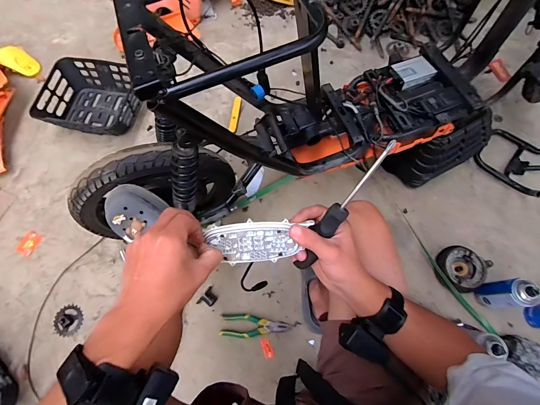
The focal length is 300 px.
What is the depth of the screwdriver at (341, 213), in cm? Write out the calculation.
Edge pixels: (391, 140), (300, 269)
True size parallel to the image plane ~ 19.3 cm
Size in the image = sqrt((391 - 300)**2 + (269 - 140)**2) = 158 px
Depth = focal length * true size / size in the image = 300 * 19.3 / 158 = 36.6 cm
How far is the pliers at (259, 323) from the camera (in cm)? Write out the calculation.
Edge pixels: (221, 316), (295, 325)
True size parallel to the image plane ~ 21.0 cm
Size in the image = sqrt((295 - 221)**2 + (325 - 316)**2) = 75 px
Depth = focal length * true size / size in the image = 300 * 21.0 / 75 = 84.0 cm
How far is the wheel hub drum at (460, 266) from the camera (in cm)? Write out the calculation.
Edge pixels: (436, 255), (485, 281)
True size parallel to the image plane ~ 15.3 cm
Size in the image = sqrt((485 - 436)**2 + (281 - 255)**2) = 55 px
Depth = focal length * true size / size in the image = 300 * 15.3 / 55 = 83.5 cm
